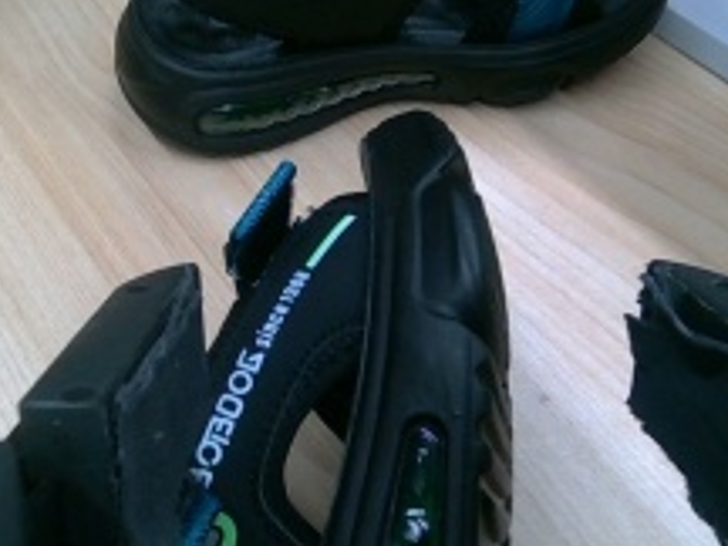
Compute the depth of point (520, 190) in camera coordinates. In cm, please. about 24.0 cm
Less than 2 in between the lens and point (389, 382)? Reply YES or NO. NO
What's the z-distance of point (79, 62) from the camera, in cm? about 26.3 cm
